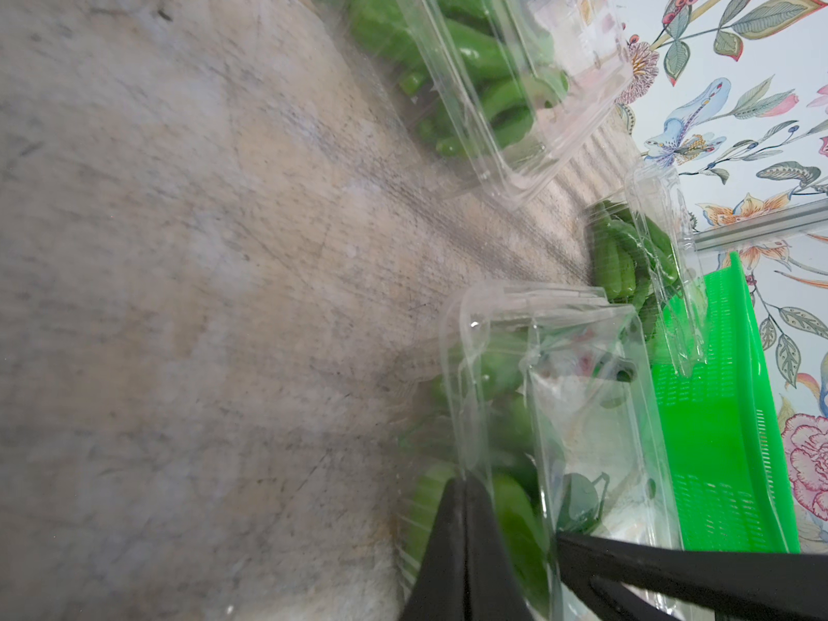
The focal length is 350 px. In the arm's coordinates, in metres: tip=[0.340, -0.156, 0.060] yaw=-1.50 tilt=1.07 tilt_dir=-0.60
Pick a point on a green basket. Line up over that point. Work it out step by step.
Green basket: at (714, 406)
Where the gripper would land: (361, 478)
Error right in the picture ≈ 0.298 m
Error up in the picture ≈ 0.027 m
Picture right, in the arm's axes = (cos(yaw), sin(yaw)) = (cos(-1.50), sin(-1.50)) = (0.071, -0.997)
Picture up, in the arm's axes = (-sin(yaw), cos(yaw)) = (0.997, 0.071)
Move = error right × picture right + error up × picture up = 0.298 × (0.071, -0.997) + 0.027 × (0.997, 0.071) = (0.048, -0.295) m
Goal = tip + move = (0.340, -0.156) + (0.048, -0.295) = (0.388, -0.451) m
Length of the move = √(0.048² + (-0.295)²) = 0.299 m
Lined up to begin with (within 0.02 m)? 0.299 ≥ 0.02, so no
